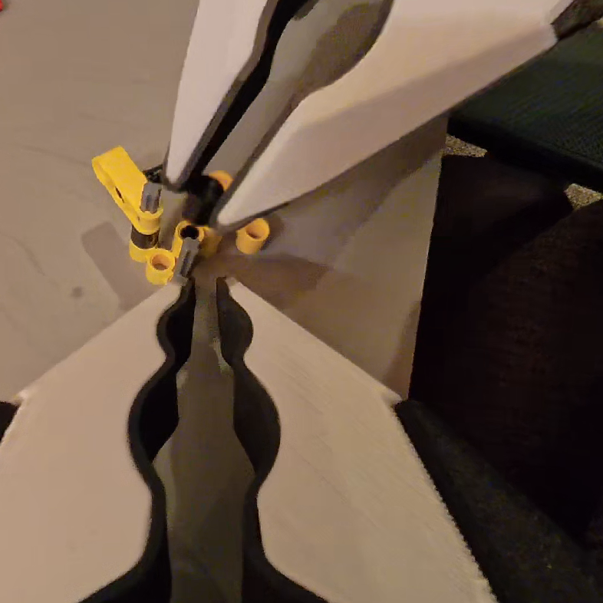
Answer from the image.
Of pixel x=99, y=235 and pixel x=129, y=360, the one farther from the camera is pixel x=99, y=235.
Comparing pixel x=496, y=584 and pixel x=20, y=314, the more distant object is pixel x=20, y=314.
The depth of pixel x=379, y=392 exceeds that of pixel x=309, y=492 by 2.1 centimeters.
The distance from the camera to pixel x=373, y=414 is 9.5 centimeters.
